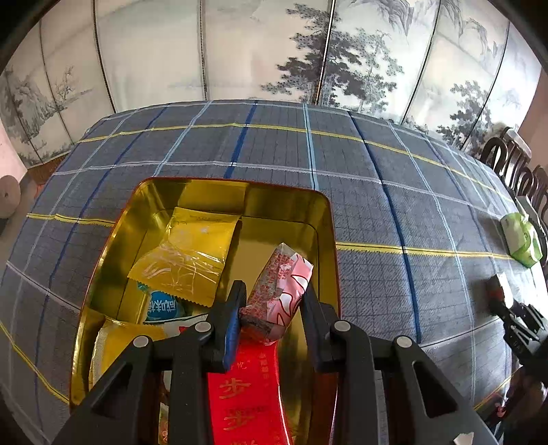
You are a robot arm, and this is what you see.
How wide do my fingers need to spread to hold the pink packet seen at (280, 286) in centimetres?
2.4 centimetres
